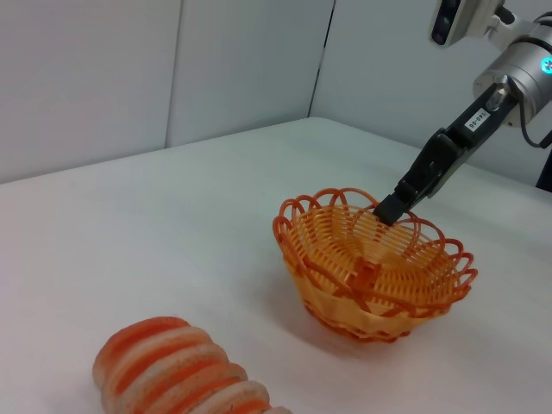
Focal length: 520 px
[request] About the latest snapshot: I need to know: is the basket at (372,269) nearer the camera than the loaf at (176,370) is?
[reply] No
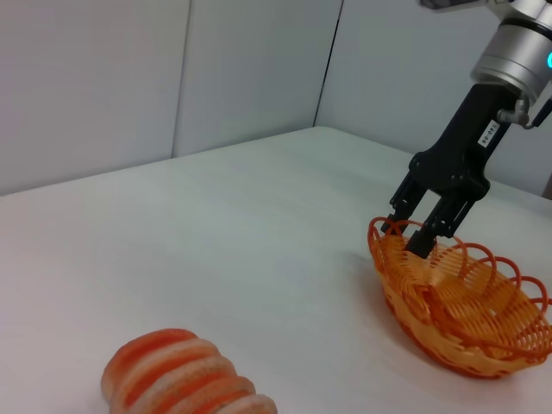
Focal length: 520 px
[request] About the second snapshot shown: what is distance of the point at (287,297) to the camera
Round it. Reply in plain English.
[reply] It's roughly 0.40 m from the lens.
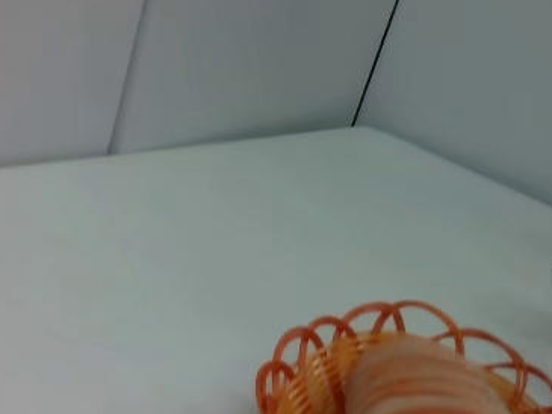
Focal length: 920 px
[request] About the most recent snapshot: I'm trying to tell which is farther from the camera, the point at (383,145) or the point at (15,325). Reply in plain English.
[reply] Probably the point at (383,145).
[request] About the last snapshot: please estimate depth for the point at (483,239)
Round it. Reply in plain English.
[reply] That's 0.71 m.
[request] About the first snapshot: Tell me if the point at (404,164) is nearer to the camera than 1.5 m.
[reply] Yes
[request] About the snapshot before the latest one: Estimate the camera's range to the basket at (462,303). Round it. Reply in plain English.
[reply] Its depth is about 0.40 m.
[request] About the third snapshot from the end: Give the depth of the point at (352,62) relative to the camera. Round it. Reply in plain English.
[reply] That's 0.86 m.
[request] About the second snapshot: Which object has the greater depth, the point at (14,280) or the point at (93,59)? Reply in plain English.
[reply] The point at (93,59) is further away.
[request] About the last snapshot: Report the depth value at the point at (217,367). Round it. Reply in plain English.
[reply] I'd say 0.42 m.
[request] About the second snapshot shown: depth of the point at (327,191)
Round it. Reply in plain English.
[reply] I'd estimate 0.63 m.
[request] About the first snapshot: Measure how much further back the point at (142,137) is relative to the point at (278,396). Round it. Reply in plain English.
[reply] I'd say 0.29 m.
